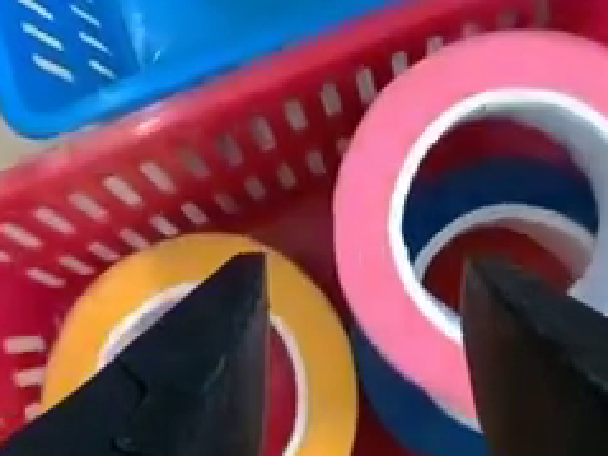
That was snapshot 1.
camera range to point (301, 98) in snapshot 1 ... 144 mm
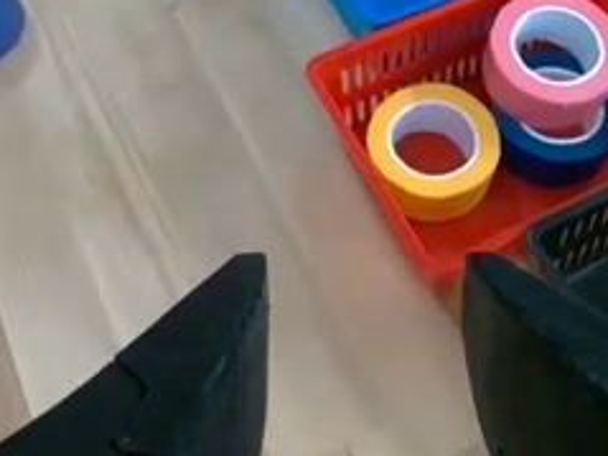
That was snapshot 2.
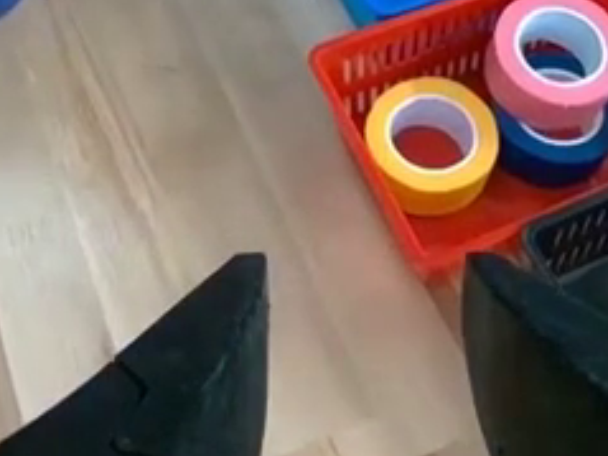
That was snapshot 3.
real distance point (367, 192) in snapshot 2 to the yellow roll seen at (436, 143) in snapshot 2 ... 42 mm
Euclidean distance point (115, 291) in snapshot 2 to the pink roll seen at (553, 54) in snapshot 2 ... 236 mm
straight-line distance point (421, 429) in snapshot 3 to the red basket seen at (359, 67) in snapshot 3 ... 160 mm
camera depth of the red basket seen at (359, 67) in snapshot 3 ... 375 mm
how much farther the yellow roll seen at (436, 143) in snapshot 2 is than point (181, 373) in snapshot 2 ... 329 mm
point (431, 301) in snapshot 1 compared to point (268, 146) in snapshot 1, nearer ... point (431, 301) in snapshot 1
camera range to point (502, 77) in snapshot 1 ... 134 mm
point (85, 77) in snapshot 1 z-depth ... 169 mm
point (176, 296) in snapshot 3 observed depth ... 370 mm
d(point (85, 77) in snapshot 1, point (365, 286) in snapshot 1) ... 77 mm
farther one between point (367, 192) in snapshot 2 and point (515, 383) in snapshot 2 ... point (367, 192) in snapshot 2
